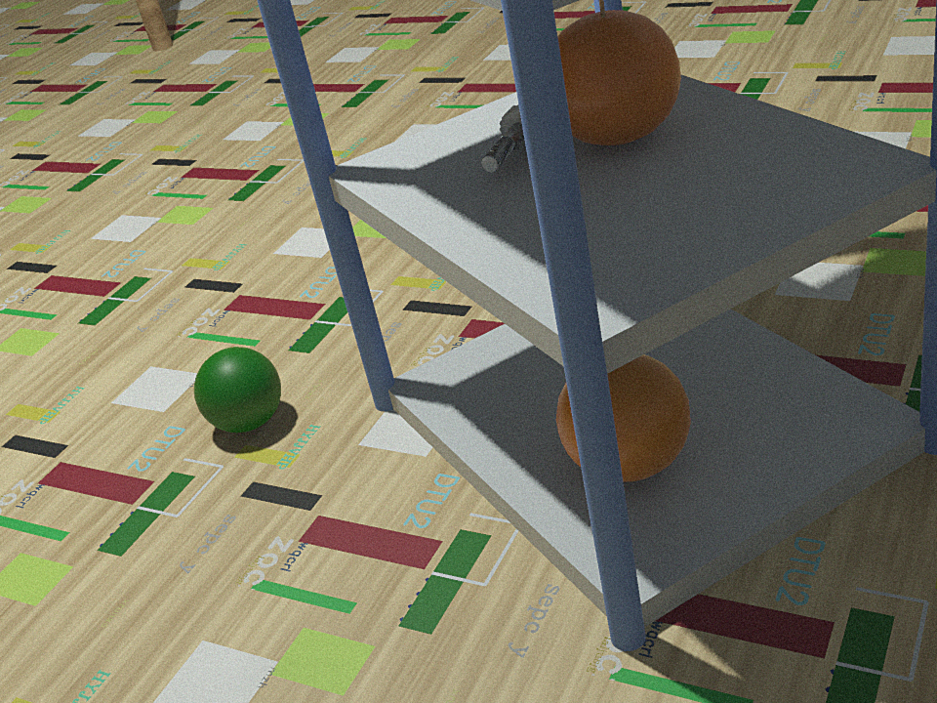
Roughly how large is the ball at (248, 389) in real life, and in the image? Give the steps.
True size: about 5.5 cm
Edges: (193, 389), (280, 389)
Size in pixels = 280 - 193 = 87 px
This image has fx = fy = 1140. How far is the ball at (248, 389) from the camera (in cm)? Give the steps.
Depth = focal length * true size / size in pixels = 1140 * 5.5 / 87 = 72.1 cm
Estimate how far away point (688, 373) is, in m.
0.695
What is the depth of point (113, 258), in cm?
102.4
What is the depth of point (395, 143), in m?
0.678
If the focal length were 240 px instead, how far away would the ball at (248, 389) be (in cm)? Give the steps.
Depth = focal length * true size / size in pixels = 240 * 5.5 / 87 = 15.2 cm
